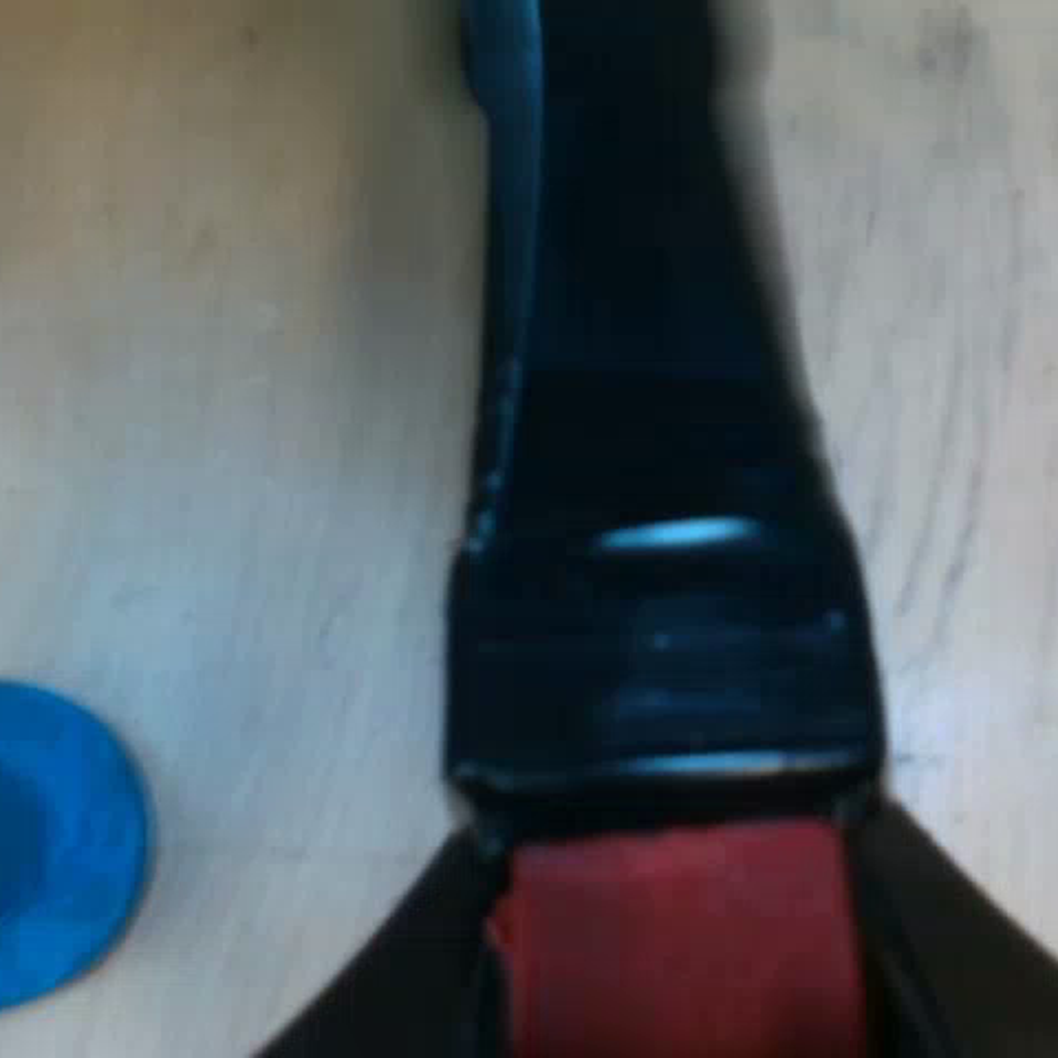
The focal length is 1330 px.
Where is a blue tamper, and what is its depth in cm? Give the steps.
Pixel: (29, 794)
Opposite edges: (31, 686), (31, 997)
Size in pixels = 997 - 686 = 311 px
Actual size ~ 4.6 cm
Depth = focal length * actual size / size in pixels = 1330 * 4.6 / 311 = 19.7 cm
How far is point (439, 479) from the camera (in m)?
0.231
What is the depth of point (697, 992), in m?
0.080
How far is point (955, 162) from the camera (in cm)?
24.9
